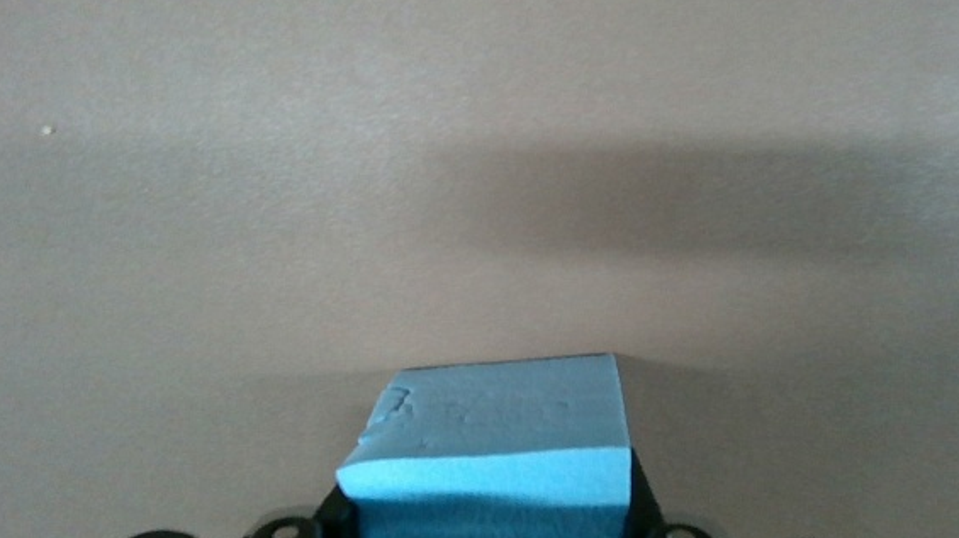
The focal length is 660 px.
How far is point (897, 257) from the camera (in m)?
0.175
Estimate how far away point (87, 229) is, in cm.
17.7
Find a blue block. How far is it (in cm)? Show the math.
Position in the image: (486, 476)
Opposite edges: (360, 521), (629, 501)
Size in pixels = √((629 - 360)² + (521 - 501)²) = 270 px
True size ≈ 5.0 cm
Depth = focal length · true size / size in pixels = 660 · 5.0 / 270 = 12.2 cm
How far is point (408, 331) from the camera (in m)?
0.180
